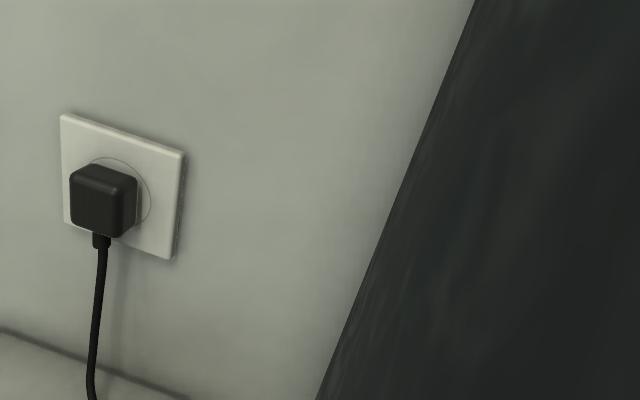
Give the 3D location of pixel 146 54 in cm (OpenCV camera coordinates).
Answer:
(-10.0, -8.4, 24.1)

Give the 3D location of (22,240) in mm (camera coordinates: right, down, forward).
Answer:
(-234, 32, 327)

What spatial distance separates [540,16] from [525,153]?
3.7 centimetres

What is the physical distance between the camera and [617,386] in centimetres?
3.4

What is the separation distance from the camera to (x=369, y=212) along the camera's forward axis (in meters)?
0.254

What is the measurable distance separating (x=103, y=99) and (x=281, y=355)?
0.221 m

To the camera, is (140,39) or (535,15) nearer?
(535,15)

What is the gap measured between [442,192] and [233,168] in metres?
0.166

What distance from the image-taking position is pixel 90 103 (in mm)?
262

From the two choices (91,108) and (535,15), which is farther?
(91,108)

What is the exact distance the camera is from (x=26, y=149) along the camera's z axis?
28.8 centimetres

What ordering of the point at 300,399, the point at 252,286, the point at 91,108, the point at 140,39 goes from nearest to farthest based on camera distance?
1. the point at 140,39
2. the point at 91,108
3. the point at 252,286
4. the point at 300,399

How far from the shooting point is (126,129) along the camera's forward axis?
265mm

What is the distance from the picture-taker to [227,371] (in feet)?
1.128

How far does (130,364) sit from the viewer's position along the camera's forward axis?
36.6 cm

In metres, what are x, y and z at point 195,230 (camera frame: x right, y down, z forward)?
(-0.086, 0.021, 0.288)

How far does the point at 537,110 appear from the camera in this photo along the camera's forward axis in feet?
0.233

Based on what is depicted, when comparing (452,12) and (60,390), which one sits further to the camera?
(60,390)

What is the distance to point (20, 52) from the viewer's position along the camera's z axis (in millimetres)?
257

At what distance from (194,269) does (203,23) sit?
16.8cm

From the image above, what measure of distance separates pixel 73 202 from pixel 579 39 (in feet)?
0.894

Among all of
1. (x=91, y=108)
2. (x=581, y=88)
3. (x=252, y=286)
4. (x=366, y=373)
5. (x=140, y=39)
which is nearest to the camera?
(x=581, y=88)
